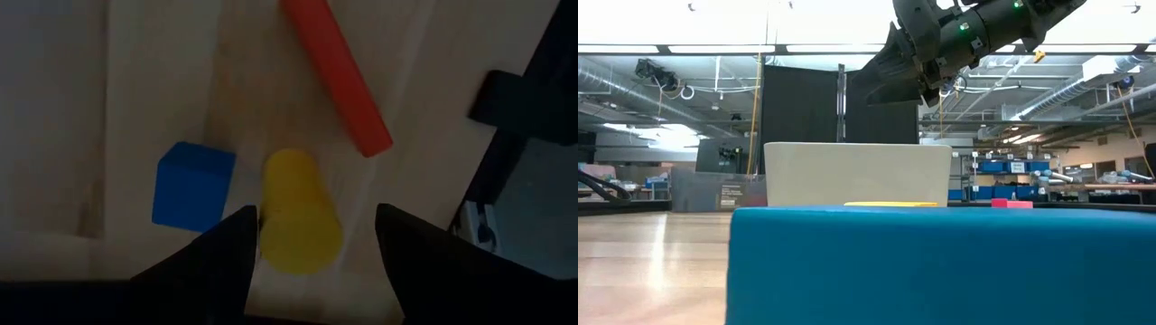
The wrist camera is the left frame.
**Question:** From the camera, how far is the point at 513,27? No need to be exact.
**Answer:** about 134 millimeters

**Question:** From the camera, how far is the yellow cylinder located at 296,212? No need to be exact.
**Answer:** about 95 millimeters

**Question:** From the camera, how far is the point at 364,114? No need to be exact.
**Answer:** about 119 millimeters

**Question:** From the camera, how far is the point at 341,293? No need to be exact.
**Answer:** about 188 millimeters

